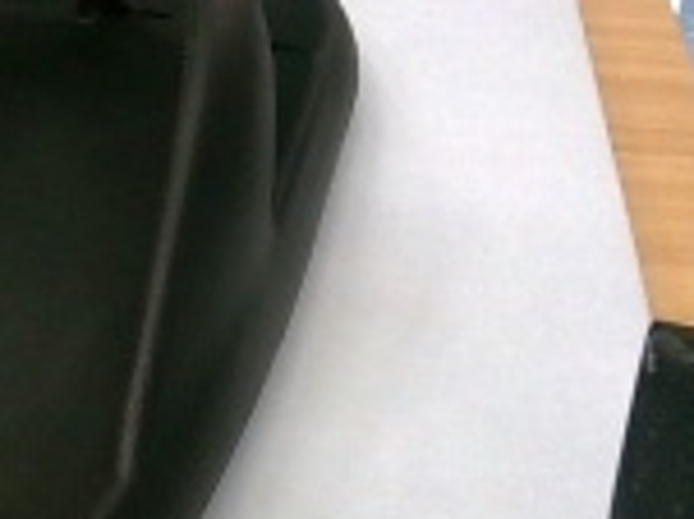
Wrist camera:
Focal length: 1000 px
depth of pixel column 687, row 493
A: 9 cm
B: 7 cm
=> A
Quick one: depth of pixel column 153, row 392?
A: 9 cm
B: 23 cm
C: 14 cm
=> C
Give me the depth of pixel column 167, row 466.
A: 37 cm
B: 14 cm
C: 8 cm
D: 23 cm
=> B
